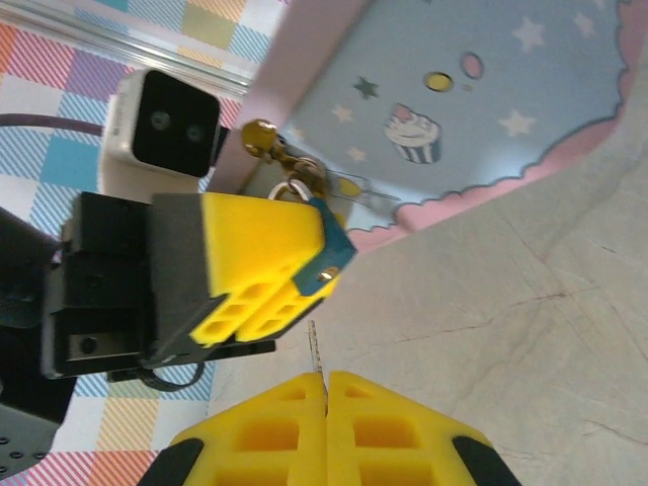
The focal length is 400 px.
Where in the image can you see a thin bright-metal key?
(315,349)

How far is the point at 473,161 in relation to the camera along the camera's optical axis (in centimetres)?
10.5

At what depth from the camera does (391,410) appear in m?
0.072

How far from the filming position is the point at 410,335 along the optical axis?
230 mm

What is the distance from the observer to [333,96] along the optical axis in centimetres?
11.0

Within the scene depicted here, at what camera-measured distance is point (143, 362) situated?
14.9 cm

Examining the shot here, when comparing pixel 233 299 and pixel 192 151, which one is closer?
pixel 233 299

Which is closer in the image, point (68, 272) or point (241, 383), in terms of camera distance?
point (68, 272)

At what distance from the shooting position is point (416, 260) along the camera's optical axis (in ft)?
0.782

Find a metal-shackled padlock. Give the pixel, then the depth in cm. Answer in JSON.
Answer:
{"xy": [329, 248], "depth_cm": 12.7}

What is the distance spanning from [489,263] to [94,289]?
16.9 centimetres

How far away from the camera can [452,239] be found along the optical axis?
21.4 cm

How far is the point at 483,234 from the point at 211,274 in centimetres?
13.6

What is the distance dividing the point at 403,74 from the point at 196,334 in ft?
0.340

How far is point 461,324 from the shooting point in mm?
197

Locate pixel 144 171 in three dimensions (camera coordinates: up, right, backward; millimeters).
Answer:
(33, -79, -180)

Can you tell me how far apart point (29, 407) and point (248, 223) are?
180 mm

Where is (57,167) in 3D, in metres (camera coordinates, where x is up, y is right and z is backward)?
(0.136, -0.462, -0.695)

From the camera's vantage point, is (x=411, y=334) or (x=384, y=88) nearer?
(x=384, y=88)
